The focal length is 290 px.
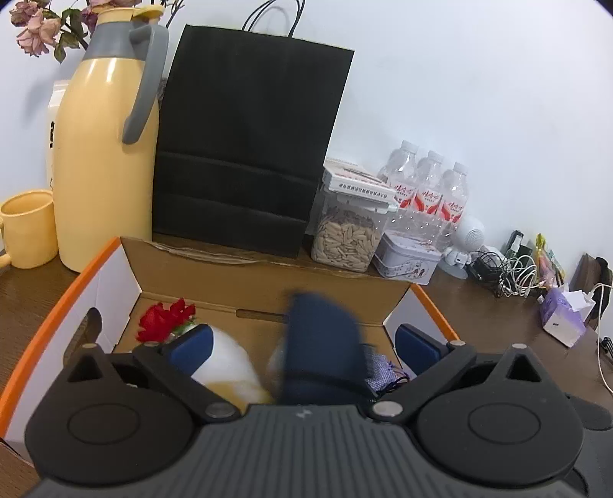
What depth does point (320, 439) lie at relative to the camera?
1.96 inches

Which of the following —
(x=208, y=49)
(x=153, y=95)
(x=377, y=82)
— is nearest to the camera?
(x=153, y=95)

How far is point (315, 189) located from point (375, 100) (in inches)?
8.74

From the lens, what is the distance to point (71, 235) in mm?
246

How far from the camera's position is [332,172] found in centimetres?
36.4

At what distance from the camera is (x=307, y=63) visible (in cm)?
32.1

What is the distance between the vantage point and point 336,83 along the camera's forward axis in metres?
0.330

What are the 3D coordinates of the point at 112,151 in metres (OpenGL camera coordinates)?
(-0.194, 0.106, -0.227)

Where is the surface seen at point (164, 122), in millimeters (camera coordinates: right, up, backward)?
(-199, 190, -341)

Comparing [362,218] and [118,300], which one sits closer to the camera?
[118,300]

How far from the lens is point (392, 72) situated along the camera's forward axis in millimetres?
425

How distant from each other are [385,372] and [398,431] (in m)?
0.232

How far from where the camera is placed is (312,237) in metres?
0.494

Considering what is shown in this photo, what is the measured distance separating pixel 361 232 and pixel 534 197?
545 mm

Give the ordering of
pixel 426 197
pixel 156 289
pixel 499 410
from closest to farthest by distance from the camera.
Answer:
pixel 499 410 → pixel 156 289 → pixel 426 197

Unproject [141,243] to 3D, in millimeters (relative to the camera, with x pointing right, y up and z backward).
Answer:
(-157, 12, -244)

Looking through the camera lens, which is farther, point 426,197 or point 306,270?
point 426,197

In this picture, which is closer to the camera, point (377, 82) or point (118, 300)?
point (118, 300)

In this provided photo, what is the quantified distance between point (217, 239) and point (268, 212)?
0.088 m

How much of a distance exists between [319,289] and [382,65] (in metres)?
0.416

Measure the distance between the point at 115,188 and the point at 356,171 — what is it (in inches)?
13.29

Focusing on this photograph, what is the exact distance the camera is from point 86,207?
0.238 meters

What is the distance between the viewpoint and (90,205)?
0.239m
